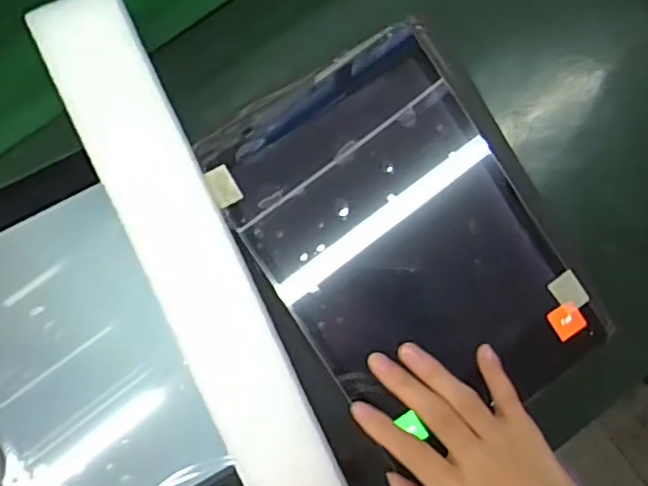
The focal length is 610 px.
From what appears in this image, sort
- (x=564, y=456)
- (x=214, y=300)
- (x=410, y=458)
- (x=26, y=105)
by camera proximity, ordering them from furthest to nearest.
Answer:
(x=564, y=456), (x=26, y=105), (x=214, y=300), (x=410, y=458)

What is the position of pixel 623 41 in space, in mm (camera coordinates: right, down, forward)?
(233, -156, 451)

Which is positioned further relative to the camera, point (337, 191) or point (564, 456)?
point (564, 456)

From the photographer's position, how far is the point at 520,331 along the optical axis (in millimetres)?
397

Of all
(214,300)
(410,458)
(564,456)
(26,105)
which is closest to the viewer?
(410,458)

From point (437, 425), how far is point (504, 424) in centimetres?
4.1

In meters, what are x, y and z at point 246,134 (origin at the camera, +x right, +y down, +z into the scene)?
(-0.047, -0.069, 0.406)

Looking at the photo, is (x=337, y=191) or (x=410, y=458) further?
(x=337, y=191)

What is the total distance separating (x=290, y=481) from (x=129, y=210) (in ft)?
0.610

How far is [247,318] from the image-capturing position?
1.238ft

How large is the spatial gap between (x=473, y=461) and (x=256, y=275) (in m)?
0.174

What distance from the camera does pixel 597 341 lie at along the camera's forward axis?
38.9cm

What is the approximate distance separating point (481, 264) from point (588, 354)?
96 millimetres

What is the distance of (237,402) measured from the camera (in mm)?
371

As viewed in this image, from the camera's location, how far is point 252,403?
0.371 metres

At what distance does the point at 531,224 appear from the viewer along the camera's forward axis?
39.6 centimetres

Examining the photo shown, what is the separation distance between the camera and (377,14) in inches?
16.84

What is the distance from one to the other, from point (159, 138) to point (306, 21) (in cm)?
13.2

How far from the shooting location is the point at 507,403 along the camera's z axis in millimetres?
343

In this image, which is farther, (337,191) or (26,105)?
(26,105)

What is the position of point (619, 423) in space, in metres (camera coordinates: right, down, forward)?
(0.570, 0.349, 1.104)

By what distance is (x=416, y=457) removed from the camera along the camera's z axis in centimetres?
33.8
